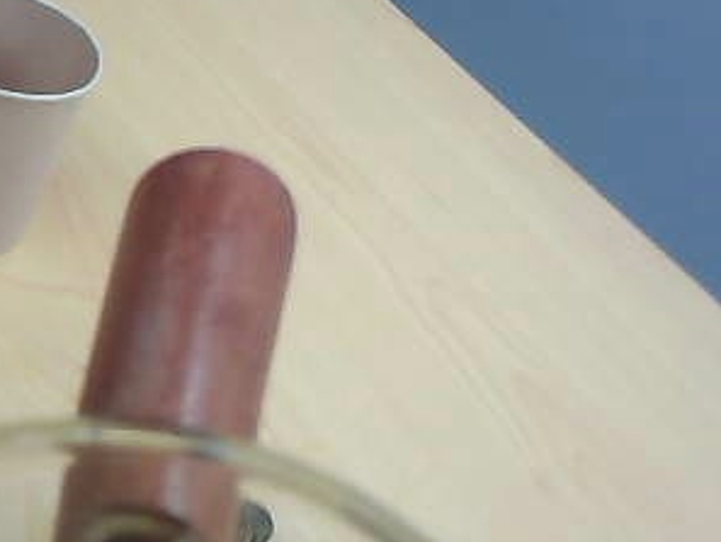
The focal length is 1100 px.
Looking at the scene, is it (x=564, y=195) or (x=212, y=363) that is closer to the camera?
(x=212, y=363)

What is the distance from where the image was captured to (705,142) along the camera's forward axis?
5.650 feet

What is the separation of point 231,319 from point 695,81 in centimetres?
172.0

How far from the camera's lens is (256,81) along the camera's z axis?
25.78 inches

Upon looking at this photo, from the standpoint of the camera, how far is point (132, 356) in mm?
94

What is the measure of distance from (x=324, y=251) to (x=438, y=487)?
0.470ft

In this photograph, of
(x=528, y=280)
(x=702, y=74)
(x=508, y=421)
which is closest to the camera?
(x=508, y=421)

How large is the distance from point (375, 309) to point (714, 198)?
1.297m

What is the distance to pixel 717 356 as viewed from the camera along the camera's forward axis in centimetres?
64.3

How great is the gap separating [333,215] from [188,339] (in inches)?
19.49

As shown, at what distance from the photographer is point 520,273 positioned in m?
0.623

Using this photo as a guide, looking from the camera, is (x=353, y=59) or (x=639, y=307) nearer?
(x=639, y=307)

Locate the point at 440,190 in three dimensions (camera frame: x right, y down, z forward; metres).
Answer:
(0.046, -0.046, 0.651)

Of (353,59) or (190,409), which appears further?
(353,59)

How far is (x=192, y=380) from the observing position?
0.306 feet

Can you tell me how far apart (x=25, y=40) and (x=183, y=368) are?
15.25 inches

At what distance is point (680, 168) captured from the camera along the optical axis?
176.0 cm

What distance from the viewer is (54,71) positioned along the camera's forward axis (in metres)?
0.447

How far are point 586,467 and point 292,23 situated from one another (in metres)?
0.358

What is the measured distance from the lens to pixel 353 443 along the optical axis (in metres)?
0.471

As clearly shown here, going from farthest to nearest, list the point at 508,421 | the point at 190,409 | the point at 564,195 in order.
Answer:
1. the point at 564,195
2. the point at 508,421
3. the point at 190,409

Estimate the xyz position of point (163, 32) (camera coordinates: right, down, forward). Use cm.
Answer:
(-11.7, -14.2, 65.1)

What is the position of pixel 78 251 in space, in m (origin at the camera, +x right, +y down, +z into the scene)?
(-0.126, -0.009, 0.484)
